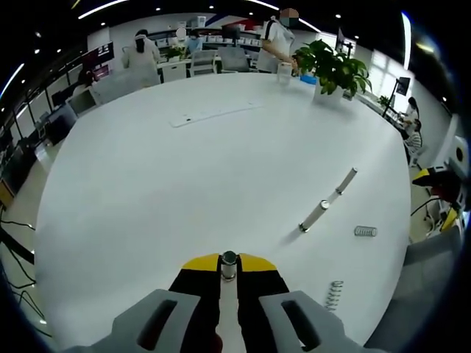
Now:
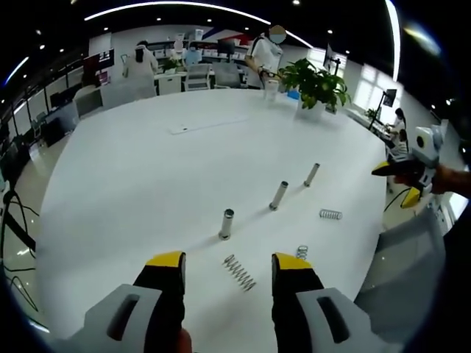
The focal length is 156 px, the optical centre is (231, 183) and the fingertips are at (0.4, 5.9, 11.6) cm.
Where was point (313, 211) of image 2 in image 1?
[347, 228]
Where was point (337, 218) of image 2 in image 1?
[371, 234]
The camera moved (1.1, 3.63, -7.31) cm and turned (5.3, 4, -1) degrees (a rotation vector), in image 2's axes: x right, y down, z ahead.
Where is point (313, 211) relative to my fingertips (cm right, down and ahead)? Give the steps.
Same point in image 1: (347, 228)
Lens distortion: too large to triangulate
Depth ≈ 26.5 cm
Right of the camera ≈ 15.6 cm
Down from the camera ≈ 5.3 cm
From the fingertips = (right, down, depth) - fingertips = (15.6, 5.3, 26.5) - (0.4, 5.9, 11.6) = (15.2, -0.6, 14.9) cm
Would the fingertips close on that exact spot? no
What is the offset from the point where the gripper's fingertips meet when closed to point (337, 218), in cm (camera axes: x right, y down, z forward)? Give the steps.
Same point in image 1: (371, 234)
Lens distortion: too large to triangulate
Depth ≈ 25.5 cm
Right of the camera ≈ 21.3 cm
Down from the camera ≈ 6.9 cm
From the fingertips = (right, down, depth) - fingertips = (21.3, 6.9, 25.5) - (0.4, 5.9, 11.6) = (20.9, 1.0, 13.9) cm
Would the fingertips close on that exact spot? no
